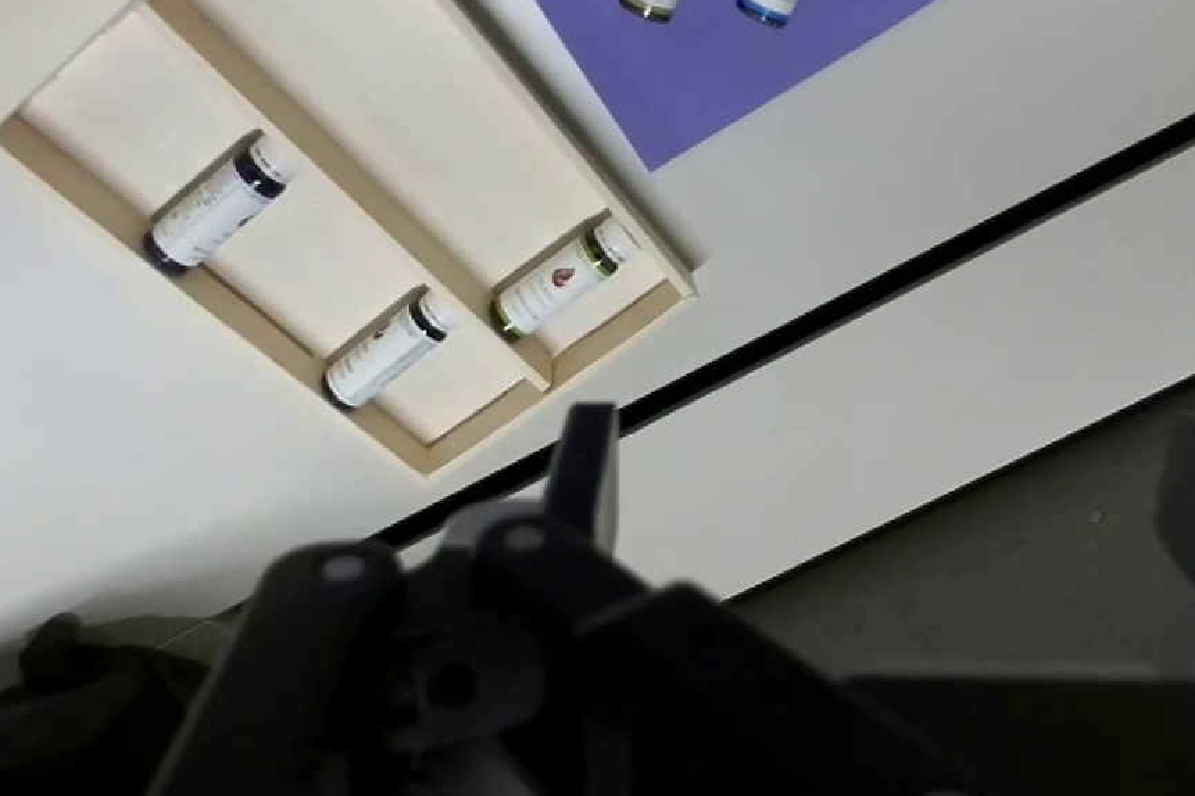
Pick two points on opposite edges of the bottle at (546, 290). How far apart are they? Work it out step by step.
Real size ≈ 7.7 cm
Edges: (497, 326), (627, 232)
Size in pixels = √((627 − 497)² + (326 − 232)²) = 160 px
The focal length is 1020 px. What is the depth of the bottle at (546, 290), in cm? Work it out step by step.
Distance from the camera = focal length × real size ÷ size in pixels = 1020 × 7.7 ÷ 160 = 49.1 cm
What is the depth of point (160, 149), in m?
0.437
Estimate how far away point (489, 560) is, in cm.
11.2
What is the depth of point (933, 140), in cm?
49.9
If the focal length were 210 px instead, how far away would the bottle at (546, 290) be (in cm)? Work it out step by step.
Distance from the camera = focal length × real size ÷ size in pixels = 210 × 7.7 ÷ 160 = 10.1 cm
